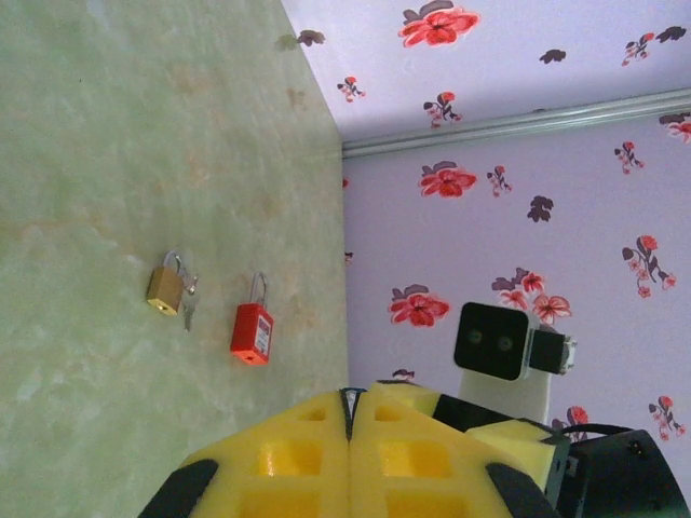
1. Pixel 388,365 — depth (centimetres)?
Approximately 82.0cm
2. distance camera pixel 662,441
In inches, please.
Approximately 27.2in
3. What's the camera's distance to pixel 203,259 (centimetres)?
Approximately 33.8cm
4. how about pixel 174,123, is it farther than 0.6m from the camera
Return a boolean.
False
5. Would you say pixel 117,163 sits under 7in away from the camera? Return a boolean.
False
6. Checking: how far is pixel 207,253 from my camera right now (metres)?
Approximately 0.346m
